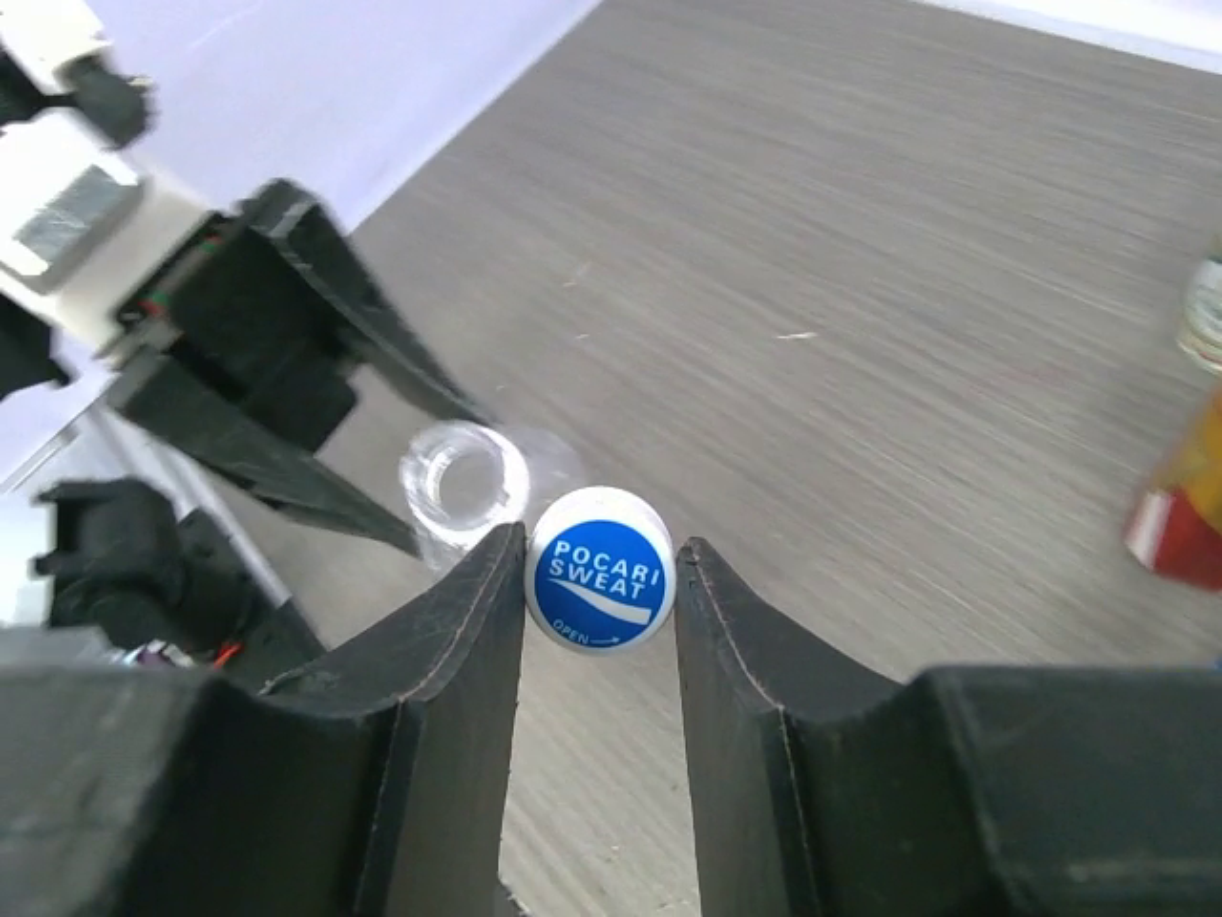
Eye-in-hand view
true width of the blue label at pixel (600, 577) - 2.4 centimeters
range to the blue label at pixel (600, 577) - 13.8 centimeters
